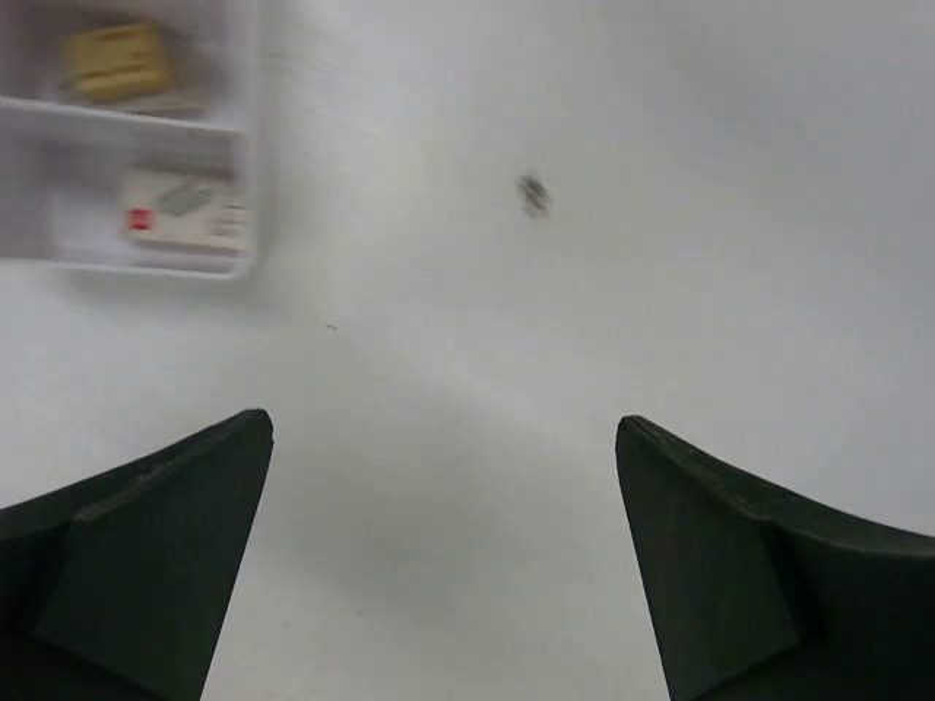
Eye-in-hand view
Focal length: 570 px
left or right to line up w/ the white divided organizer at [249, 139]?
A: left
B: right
A
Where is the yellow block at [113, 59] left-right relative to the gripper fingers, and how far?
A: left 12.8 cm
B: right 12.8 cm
A
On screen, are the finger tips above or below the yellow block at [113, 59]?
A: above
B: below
B
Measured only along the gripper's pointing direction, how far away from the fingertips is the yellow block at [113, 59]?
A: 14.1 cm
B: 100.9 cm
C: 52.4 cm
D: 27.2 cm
A
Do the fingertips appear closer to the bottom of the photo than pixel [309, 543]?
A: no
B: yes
A
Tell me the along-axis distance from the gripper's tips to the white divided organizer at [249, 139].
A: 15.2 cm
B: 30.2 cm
A
